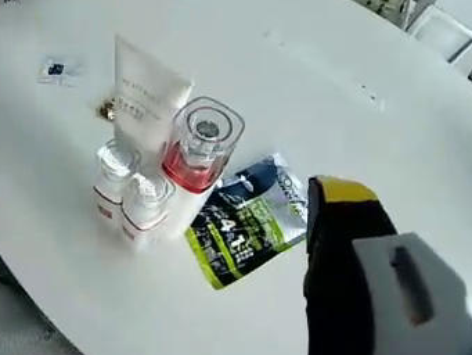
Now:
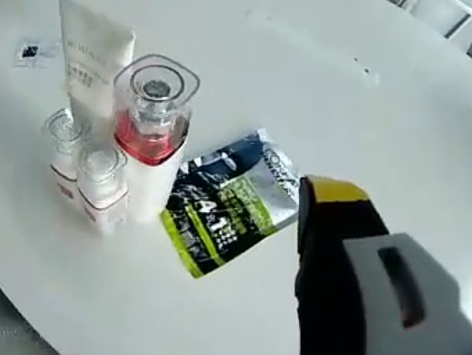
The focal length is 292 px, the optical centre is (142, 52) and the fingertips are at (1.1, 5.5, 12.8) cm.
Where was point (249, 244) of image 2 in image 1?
[264, 259]
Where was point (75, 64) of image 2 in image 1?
[127, 100]
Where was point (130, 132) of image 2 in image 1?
[178, 162]
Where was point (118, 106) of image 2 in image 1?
[170, 141]
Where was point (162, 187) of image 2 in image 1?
[194, 210]
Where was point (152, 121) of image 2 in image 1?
[199, 155]
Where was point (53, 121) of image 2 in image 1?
[104, 151]
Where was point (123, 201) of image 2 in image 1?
[163, 223]
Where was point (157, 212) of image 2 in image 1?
[183, 230]
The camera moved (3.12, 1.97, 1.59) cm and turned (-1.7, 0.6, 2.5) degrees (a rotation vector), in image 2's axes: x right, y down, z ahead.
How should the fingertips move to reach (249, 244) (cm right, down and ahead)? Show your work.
In image 1: (264, 259)
Lens distortion: too large to triangulate
Depth ≈ 21.1 cm
Right of the camera ≈ 9.8 cm
Down from the camera ≈ 17.5 cm
Offset = (right, down, depth) − fingertips = (9.8, 17.5, 21.1) − (1.1, 5.5, 12.8) = (8.7, 12.0, 8.3) cm
Would the fingertips close on that exact spot? no
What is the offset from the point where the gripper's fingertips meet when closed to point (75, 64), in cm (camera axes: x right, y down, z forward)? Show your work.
In image 1: (127, 100)
Lens distortion: small
With the camera's turn undone = (127, 100) rotated by (1.7, -0.6, -2.5) degrees = (126, 92)
Disparity in x = 126 − 75 = 51 px
Pixels from centre = 126 − 142 = -16 px
Depth = (focal length × move right − pixels from centre × move ahead) / disparity = (292 × 3.12 − (-16) × 1.59) / 51 = (911.04 − (-25.44)) / 51 = 936.48 / 51 = 18.4 cm
Right of the camera = (x − centre x) × depth / focal length = (75 − 142) × 18.4 / 292 = -4.2 cm
Down from the camera = (y − centre y) × depth / focal length = (64 − 52) × 18.4 / 292 = 0.8 cm
Offset = (right, down, depth) − fingertips = (-4.2, 0.8, 18.4) − (1.1, 5.5, 12.8) = (-5.3, -4.7, 5.6) cm
Would the fingertips close on that exact spot? no
